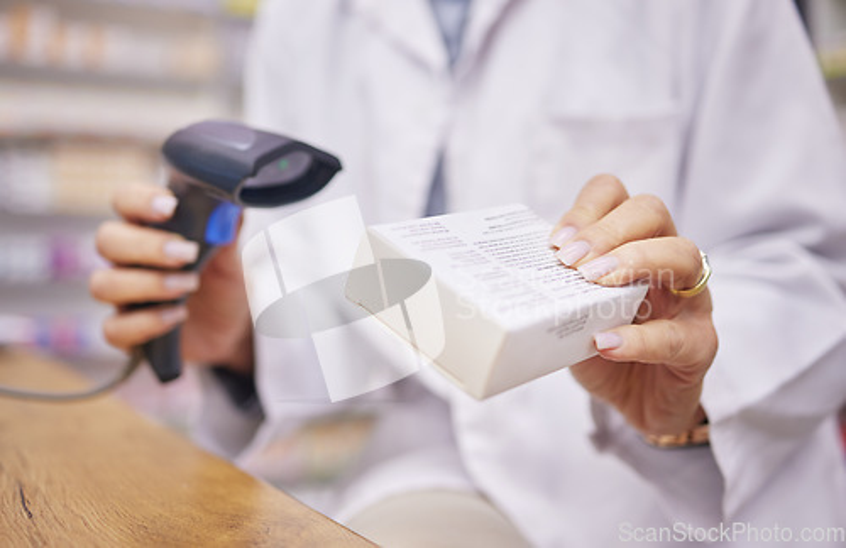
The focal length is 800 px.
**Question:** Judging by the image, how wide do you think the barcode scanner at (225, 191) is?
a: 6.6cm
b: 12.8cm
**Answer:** a

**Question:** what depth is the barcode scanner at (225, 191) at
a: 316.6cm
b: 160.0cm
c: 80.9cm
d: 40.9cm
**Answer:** d

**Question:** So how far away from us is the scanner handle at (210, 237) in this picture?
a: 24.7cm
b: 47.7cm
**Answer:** b

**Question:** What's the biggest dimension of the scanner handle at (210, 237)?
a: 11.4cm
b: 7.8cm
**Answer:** a

